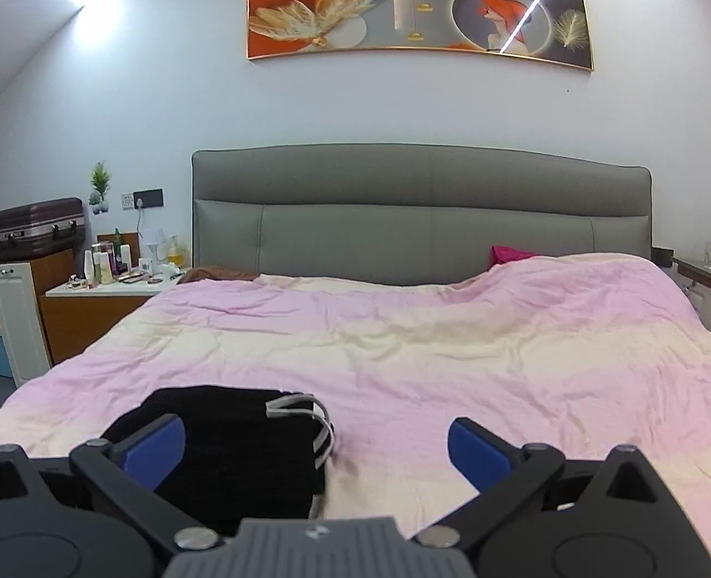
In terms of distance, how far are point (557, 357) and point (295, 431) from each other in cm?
59.5

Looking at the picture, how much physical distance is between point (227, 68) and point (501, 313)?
149.6 centimetres

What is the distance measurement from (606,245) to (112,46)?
241.7cm

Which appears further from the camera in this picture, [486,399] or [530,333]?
[530,333]

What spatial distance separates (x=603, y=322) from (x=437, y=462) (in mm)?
663

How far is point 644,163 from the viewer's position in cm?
143.9

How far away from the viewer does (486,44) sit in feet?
4.596

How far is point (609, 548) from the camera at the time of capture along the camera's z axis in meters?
0.047

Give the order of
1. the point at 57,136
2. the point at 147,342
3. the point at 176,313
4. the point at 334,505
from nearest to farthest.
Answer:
the point at 334,505
the point at 147,342
the point at 176,313
the point at 57,136

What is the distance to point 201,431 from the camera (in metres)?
0.482

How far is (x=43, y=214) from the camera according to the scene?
147.4cm

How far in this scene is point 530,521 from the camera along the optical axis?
0.056 metres

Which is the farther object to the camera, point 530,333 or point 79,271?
point 79,271

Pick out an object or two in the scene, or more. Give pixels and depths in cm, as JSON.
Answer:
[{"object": "grey headboard", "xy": [420, 214], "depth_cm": 144.3}, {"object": "cluttered nightstand", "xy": [104, 294], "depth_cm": 138.5}]

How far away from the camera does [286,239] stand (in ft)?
4.873

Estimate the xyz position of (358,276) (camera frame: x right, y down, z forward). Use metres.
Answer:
(0.011, -0.043, 1.427)

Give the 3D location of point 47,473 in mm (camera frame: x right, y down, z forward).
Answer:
(-68, 40, 65)

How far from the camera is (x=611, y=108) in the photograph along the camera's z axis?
140.9 centimetres
